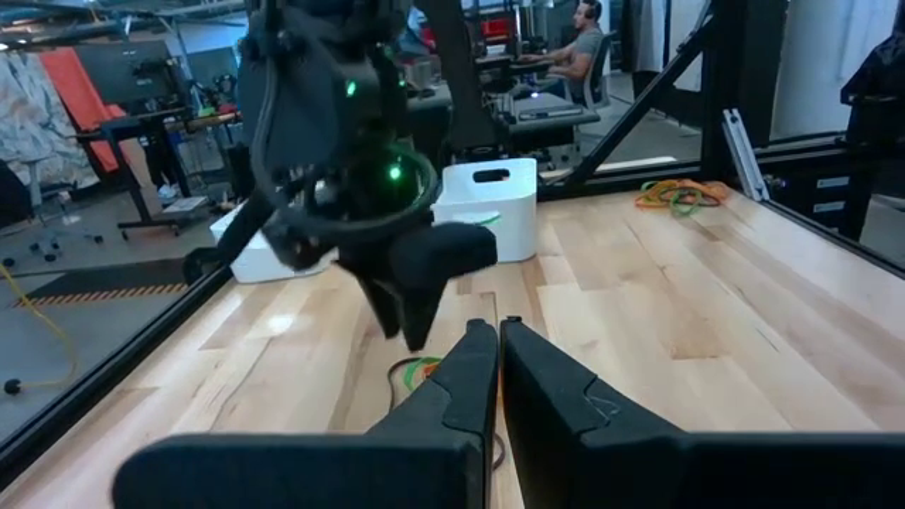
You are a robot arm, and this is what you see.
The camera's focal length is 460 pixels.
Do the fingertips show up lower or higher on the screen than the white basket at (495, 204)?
The fingertips are lower in the image.
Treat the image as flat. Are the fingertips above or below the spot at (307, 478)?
In the image, the fingertips are above the spot at (307, 478).
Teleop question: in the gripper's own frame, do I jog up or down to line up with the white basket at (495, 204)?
Move the gripper down.
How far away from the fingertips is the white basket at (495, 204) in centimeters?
39.7 centimeters, roughly.
